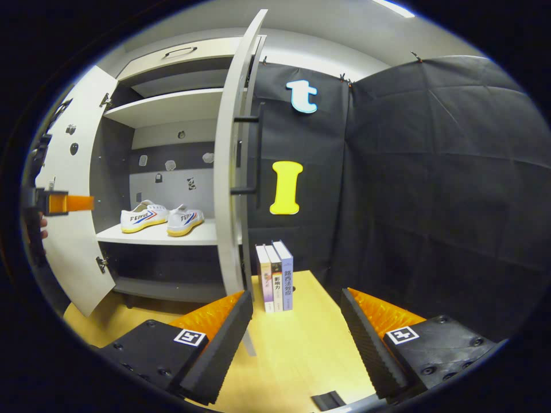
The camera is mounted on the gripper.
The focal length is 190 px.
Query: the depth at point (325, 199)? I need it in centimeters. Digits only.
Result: 100.7
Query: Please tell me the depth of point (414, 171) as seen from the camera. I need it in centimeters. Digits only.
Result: 56.4
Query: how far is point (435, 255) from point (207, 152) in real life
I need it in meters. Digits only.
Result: 0.977
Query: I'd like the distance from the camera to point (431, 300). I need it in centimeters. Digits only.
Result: 42.5
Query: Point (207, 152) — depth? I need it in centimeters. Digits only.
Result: 64.1
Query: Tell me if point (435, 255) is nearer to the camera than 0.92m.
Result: yes
